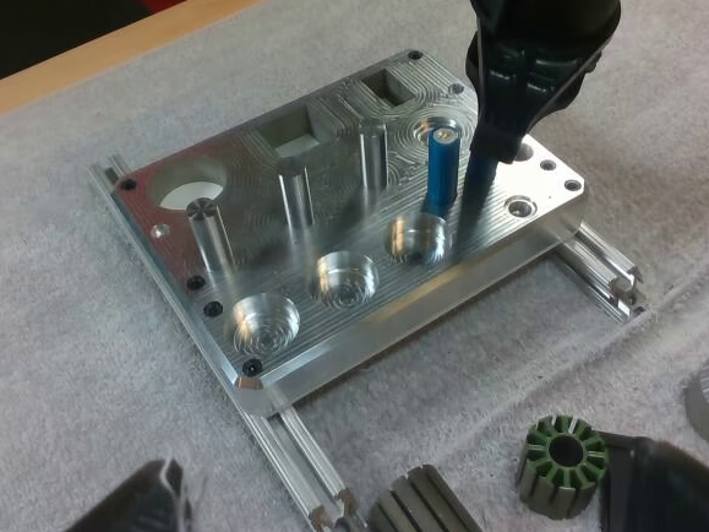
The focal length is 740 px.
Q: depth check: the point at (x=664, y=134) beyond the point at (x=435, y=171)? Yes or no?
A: Yes.
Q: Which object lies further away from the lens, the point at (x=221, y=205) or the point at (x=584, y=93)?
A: The point at (x=584, y=93).
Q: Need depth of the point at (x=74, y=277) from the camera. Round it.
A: Approx. 0.49 meters.
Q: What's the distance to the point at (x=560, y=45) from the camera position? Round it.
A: Approx. 0.31 meters.
